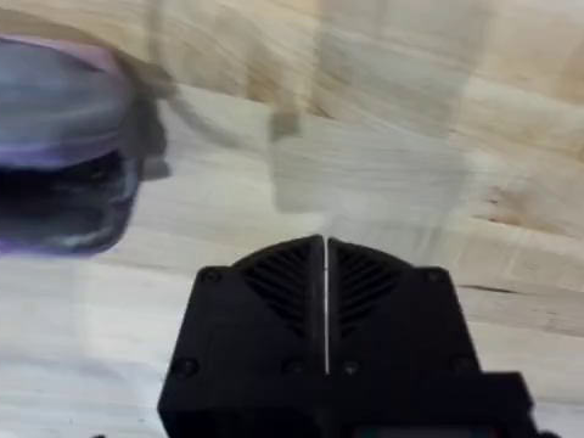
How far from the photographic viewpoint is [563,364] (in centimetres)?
39.6

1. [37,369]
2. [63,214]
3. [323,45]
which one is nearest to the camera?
[63,214]

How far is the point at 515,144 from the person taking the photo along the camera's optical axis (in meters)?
0.28

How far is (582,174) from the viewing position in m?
0.30

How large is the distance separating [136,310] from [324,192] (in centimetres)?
16.8

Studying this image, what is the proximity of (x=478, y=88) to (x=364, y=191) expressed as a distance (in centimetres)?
9.5

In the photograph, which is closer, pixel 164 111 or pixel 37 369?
pixel 164 111

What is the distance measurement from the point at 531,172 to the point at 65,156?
0.28 m

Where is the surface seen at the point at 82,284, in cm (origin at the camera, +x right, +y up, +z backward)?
(-14.8, -4.6, -32.5)

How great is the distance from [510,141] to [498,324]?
166mm

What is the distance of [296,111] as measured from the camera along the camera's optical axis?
0.27m

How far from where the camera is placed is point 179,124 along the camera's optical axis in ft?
0.88

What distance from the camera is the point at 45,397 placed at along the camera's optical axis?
0.38 m

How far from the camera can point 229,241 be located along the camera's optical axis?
312 millimetres

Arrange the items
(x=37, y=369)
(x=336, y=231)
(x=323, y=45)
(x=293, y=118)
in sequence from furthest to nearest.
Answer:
(x=37, y=369)
(x=336, y=231)
(x=293, y=118)
(x=323, y=45)

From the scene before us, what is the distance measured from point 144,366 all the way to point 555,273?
1.108ft

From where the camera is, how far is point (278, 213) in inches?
11.90

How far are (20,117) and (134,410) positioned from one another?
29.2cm

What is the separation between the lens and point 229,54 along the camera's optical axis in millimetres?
247

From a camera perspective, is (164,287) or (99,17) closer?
(99,17)

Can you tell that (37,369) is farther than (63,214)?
Yes

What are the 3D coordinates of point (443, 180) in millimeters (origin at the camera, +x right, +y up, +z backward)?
(102, 26, -295)

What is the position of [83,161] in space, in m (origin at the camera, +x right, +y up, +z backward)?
(-0.097, 0.027, -0.214)
